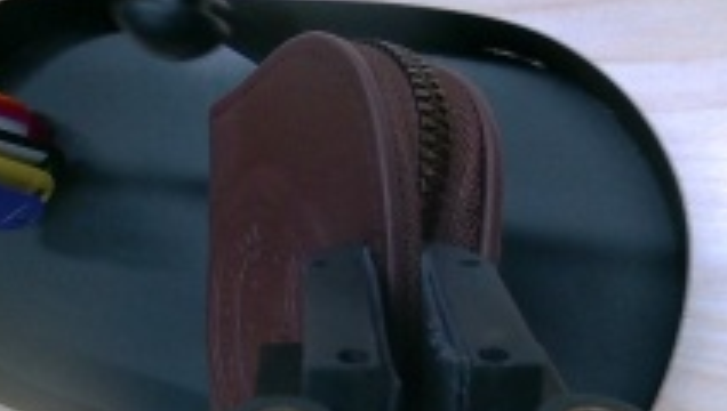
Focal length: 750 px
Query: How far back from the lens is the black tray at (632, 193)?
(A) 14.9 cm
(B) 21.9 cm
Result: B
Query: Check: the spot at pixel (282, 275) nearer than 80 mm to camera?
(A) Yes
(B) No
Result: B
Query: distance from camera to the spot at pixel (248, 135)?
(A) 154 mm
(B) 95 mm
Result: A
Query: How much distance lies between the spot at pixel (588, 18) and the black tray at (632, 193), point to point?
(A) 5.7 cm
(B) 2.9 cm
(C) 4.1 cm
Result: A
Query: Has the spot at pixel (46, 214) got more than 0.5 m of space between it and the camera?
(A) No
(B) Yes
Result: A
